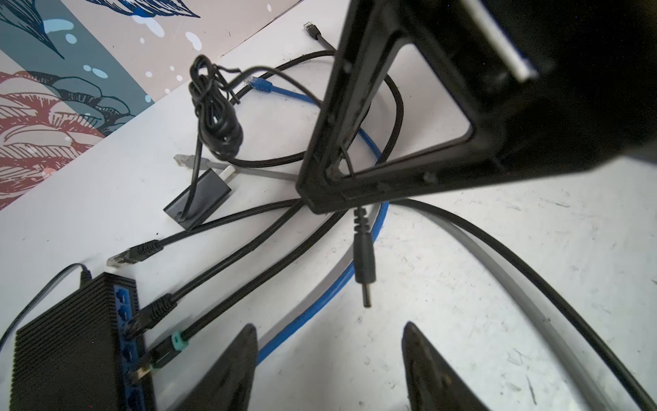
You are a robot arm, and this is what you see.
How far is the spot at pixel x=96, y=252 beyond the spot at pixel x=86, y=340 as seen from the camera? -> 2.8 in
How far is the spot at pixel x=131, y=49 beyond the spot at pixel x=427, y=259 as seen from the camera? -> 6.9 in
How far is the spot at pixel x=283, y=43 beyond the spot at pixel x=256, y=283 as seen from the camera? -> 8.0 in
